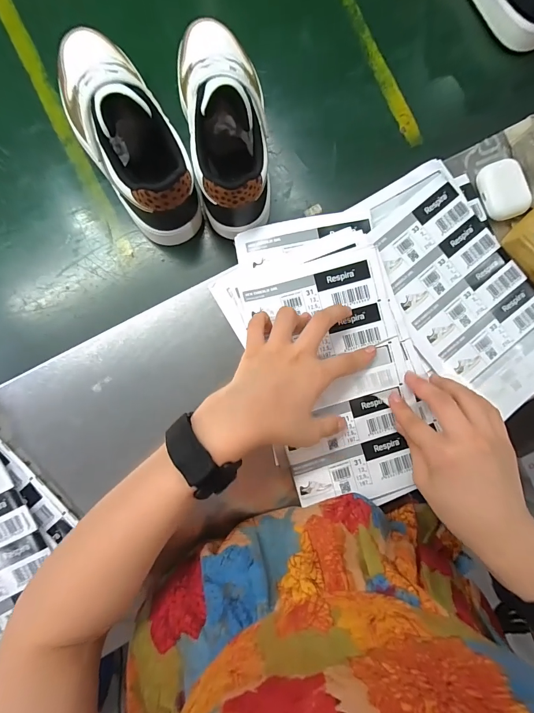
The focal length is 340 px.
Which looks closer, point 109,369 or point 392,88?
point 109,369

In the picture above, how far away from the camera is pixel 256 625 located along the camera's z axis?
0.772ft

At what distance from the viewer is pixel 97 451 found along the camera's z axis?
326 mm

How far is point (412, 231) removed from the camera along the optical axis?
0.348 metres

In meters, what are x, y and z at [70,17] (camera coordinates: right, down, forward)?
(-0.212, -0.364, 0.368)

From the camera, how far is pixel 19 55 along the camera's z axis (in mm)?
357

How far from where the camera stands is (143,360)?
33.2 centimetres

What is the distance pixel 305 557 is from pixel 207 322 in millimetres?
224

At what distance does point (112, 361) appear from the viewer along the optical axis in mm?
328

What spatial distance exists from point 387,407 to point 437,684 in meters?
0.205

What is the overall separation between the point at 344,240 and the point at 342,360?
0.404 ft

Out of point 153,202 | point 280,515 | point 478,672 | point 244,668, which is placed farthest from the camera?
point 280,515

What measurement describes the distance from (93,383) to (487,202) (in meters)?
0.441

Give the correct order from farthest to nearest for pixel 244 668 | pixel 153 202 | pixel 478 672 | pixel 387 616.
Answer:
pixel 153 202
pixel 387 616
pixel 244 668
pixel 478 672

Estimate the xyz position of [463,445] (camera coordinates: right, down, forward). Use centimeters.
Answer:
(15.1, 6.9, 26.2)

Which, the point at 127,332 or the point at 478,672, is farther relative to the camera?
the point at 127,332

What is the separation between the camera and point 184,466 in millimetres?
231

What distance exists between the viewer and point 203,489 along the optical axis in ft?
0.794

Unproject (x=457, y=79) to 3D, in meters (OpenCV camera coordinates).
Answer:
(0.231, -0.335, 0.414)

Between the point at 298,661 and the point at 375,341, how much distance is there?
0.256 metres

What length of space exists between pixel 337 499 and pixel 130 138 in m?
0.386

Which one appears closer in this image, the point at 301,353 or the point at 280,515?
the point at 301,353

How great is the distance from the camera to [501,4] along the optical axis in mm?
384
